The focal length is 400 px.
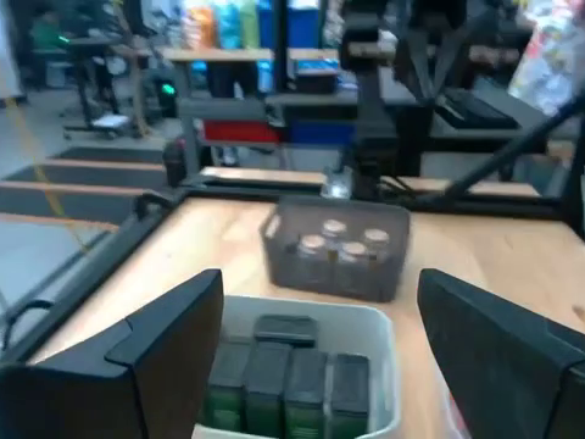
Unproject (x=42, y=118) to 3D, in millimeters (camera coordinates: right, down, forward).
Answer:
(-3122, -1253, 4804)

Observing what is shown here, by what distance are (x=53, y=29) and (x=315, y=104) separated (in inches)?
161.39

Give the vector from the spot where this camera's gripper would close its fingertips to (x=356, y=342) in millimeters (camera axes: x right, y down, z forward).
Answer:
(57, 103, 287)

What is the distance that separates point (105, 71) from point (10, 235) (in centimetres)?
236.6

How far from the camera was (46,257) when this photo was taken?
2278 millimetres

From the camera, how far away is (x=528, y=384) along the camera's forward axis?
66 mm

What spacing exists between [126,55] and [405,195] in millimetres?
4045

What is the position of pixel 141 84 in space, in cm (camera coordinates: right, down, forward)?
(-158.7, -141.8, 410.8)

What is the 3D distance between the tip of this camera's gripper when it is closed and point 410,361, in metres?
0.362

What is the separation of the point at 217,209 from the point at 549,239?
61.3 centimetres

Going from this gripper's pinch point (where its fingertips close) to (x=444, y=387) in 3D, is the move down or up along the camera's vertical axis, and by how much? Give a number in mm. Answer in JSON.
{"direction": "down", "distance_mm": 146}

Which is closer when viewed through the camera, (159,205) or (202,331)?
(202,331)

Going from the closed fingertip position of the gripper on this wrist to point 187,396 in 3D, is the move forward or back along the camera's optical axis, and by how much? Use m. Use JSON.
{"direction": "back", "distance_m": 0.031}

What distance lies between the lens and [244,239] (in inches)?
28.43

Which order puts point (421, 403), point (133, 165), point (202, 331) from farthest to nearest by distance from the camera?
point (133, 165)
point (421, 403)
point (202, 331)

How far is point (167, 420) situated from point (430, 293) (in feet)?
0.218

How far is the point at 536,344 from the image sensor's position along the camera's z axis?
0.065 metres

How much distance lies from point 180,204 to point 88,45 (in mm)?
3960

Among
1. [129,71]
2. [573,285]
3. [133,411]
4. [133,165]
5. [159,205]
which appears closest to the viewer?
[133,411]

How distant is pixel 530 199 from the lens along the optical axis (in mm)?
804

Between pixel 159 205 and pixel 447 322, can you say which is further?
pixel 159 205

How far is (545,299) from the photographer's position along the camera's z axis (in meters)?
0.515

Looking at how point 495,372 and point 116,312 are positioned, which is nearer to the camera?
point 495,372

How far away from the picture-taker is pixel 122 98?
4269 millimetres

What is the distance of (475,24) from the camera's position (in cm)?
38.4

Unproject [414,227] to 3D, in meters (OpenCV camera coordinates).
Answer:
(0.221, 0.014, 0.721)

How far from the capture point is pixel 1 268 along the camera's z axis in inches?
85.22
